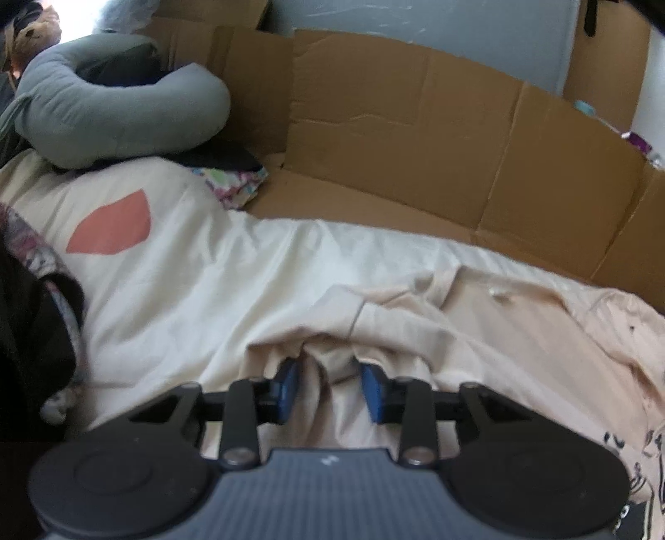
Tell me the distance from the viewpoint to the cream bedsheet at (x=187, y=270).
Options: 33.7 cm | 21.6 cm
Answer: 21.6 cm
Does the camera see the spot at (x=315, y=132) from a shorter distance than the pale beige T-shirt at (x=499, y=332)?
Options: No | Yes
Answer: No
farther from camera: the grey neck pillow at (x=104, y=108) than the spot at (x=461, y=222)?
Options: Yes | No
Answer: No
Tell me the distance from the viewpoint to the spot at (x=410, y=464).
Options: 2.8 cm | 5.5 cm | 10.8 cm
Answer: 5.5 cm
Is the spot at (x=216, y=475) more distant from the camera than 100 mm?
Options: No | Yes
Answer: No
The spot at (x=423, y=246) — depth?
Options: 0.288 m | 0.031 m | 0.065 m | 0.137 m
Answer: 0.288 m
